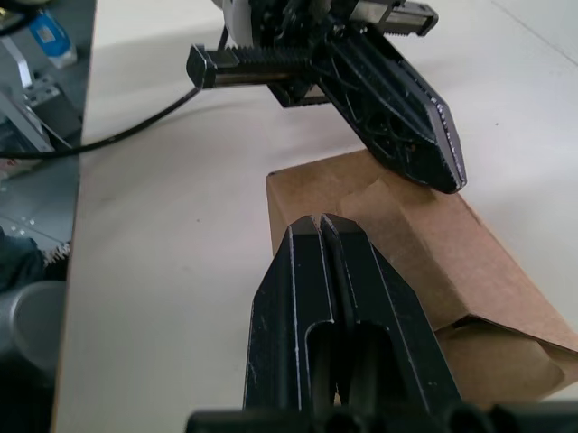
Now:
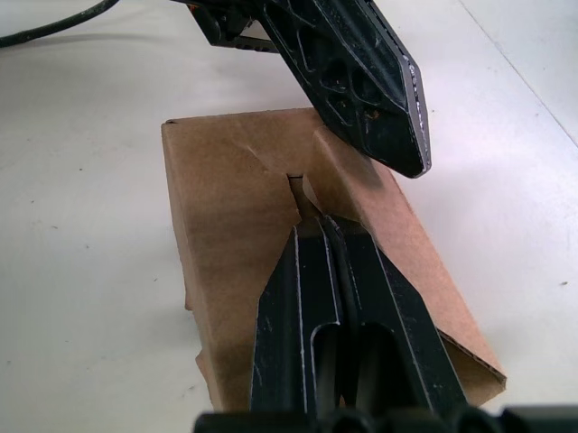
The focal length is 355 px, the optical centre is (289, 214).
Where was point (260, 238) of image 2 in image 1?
hidden
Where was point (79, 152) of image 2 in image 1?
[194, 204]
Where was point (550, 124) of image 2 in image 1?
out of view
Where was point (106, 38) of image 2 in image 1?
[202, 113]
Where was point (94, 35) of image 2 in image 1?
[193, 112]
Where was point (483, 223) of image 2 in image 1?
[558, 225]
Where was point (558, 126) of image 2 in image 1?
out of view
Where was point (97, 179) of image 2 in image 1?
[210, 224]
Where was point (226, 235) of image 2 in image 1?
hidden
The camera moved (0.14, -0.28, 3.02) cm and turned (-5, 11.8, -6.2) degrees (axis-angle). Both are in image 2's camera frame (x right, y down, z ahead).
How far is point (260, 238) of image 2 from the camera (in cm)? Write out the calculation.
Same point in image 1: hidden, so can't triangulate
Depth by eye: about 10.0 cm
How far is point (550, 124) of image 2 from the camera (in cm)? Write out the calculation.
Same point in image 1: out of view, so can't triangulate
Depth by eye: about 24.4 cm
